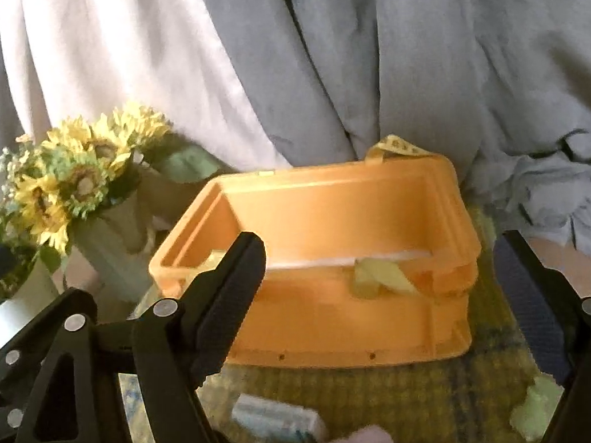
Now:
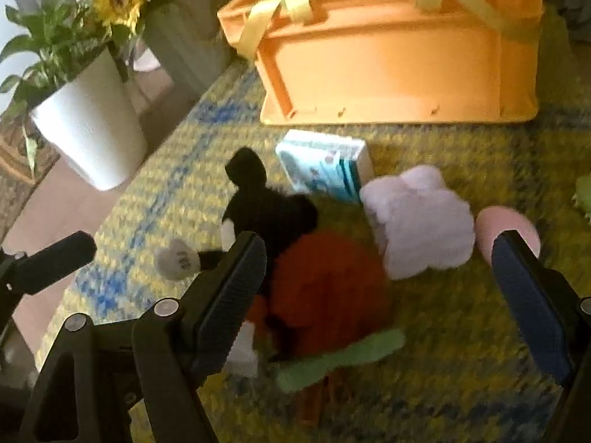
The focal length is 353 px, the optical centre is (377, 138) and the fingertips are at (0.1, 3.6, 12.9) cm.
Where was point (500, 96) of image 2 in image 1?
[435, 340]
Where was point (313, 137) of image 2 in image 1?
[265, 405]
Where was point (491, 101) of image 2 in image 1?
[427, 344]
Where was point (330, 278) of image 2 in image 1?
out of view
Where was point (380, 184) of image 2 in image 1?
out of view
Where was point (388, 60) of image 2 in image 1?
[325, 321]
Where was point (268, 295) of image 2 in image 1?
out of view
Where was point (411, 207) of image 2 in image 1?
out of view
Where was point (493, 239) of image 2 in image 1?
out of view
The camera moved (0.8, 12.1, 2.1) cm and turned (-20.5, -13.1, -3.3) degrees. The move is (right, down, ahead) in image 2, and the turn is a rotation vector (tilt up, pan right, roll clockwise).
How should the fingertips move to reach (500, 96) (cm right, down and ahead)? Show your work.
In image 1: (435, 340)
Lens distortion: too large to triangulate
Depth by eye ≈ 30.0 cm
Right of the camera ≈ 11.0 cm
Down from the camera ≈ -3.7 cm
From the fingertips = (right, down, depth) − fingertips = (11.0, -3.7, 30.0) − (0.1, 3.6, 12.9) = (10.9, -7.3, 17.1) cm
Between the fingers? no
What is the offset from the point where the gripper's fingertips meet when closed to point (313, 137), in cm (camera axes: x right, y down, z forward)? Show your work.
In image 1: (265, 405)
Lens distortion: too large to triangulate
Depth by eye ≈ 27.1 cm
Right of the camera = (x − centre x) × depth / focal length = (313 − 377) × 27.1 / 353 = -4.9 cm
Down from the camera = (y − centre y) × depth / focal length = (137 − 138) × 27.1 / 353 = -0.1 cm
From the fingertips = (right, down, depth) − fingertips = (-4.9, -0.1, 27.1) − (0.1, 3.6, 12.9) = (-5.0, -3.7, 14.2) cm
Between the fingers? no
